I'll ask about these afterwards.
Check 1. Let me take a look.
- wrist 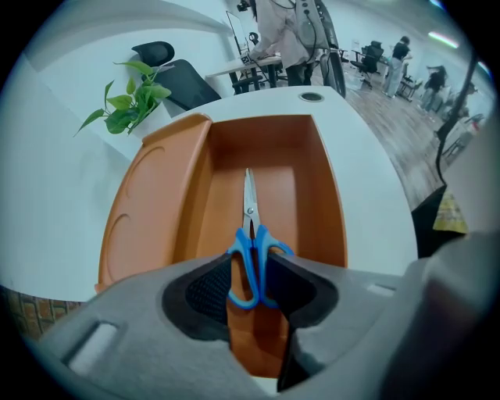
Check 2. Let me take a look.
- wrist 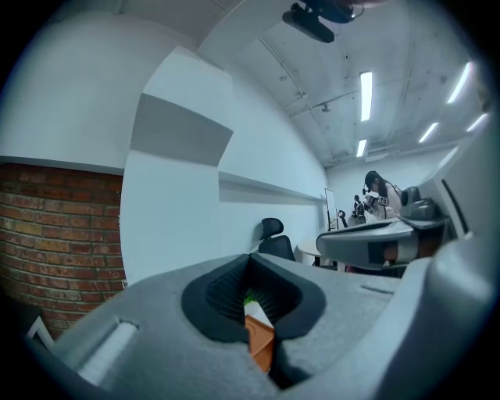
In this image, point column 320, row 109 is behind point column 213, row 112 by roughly 49.2 inches.
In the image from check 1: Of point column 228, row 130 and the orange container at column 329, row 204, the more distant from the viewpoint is point column 228, row 130.
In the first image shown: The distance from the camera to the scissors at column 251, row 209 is 5.0 inches.
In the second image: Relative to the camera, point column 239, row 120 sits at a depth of 32.6 inches.
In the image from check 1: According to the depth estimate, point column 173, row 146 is 4.7 inches from the camera.
